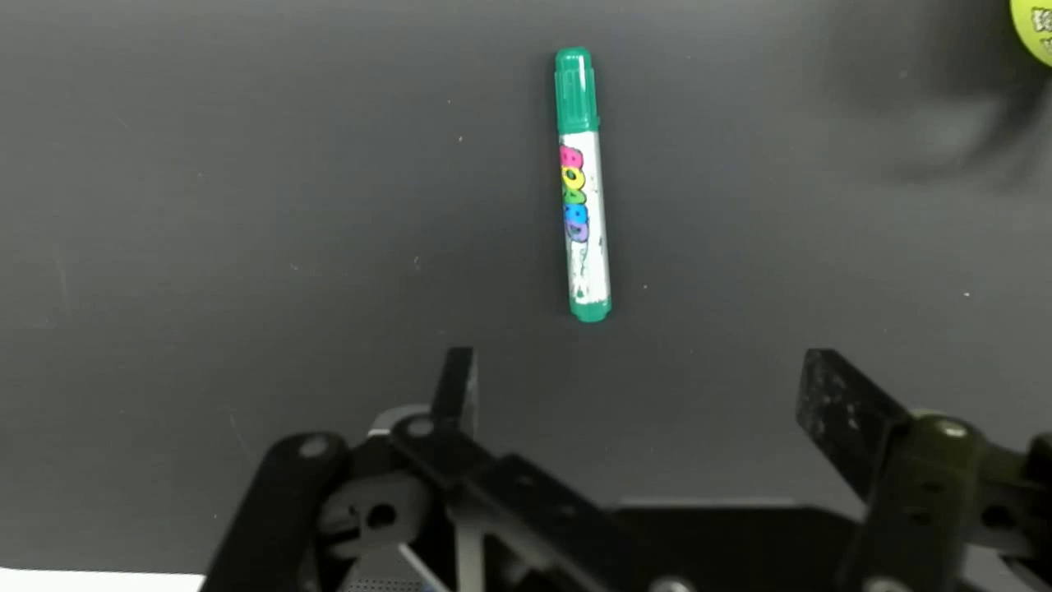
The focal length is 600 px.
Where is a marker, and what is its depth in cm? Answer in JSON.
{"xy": [575, 75], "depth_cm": 25.1}
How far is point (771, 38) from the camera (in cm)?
25.8
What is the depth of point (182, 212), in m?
0.281
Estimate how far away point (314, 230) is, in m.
0.286
